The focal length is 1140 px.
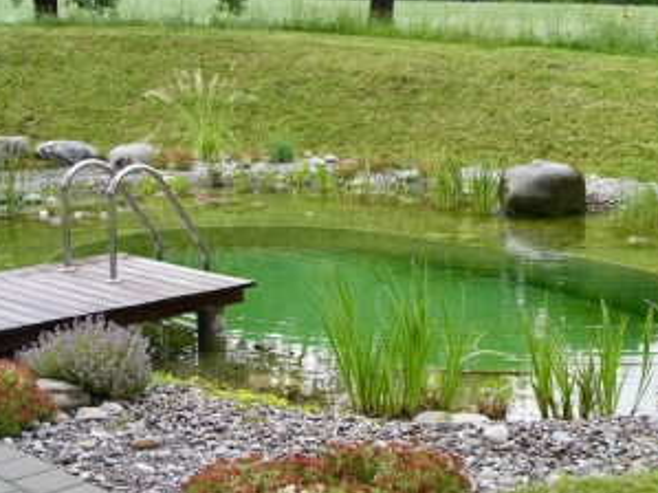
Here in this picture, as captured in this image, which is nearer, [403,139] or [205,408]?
[205,408]

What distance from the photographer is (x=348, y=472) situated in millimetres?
3902

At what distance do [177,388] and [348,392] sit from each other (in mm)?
862

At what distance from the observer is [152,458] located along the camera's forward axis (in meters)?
4.62

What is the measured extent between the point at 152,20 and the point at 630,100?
30.8 ft

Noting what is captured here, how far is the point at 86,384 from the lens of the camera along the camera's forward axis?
18.0ft

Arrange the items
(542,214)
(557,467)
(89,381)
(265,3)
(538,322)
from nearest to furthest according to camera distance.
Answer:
(557,467) → (89,381) → (538,322) → (542,214) → (265,3)

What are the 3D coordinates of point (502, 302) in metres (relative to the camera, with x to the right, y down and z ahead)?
(1.23, 0.40, 8.03)

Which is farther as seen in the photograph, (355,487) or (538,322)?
(538,322)

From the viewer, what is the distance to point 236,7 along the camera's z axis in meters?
20.7

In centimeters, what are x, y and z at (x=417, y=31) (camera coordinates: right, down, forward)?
(151, -368, 1939)

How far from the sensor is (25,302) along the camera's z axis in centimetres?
676

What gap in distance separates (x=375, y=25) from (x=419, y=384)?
15241 mm

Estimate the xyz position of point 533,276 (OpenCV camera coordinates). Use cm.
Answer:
(161, 23, 890)

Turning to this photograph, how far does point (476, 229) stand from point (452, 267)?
181 centimetres

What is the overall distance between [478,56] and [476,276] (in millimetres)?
8803

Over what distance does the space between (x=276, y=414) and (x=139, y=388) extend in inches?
28.4

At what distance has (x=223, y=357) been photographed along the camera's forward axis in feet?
22.9

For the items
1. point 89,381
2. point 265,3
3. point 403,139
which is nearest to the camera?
point 89,381

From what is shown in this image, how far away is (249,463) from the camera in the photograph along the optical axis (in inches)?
156

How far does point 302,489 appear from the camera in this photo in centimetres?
364

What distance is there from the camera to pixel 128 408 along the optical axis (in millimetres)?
5332

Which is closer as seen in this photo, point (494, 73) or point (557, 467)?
point (557, 467)
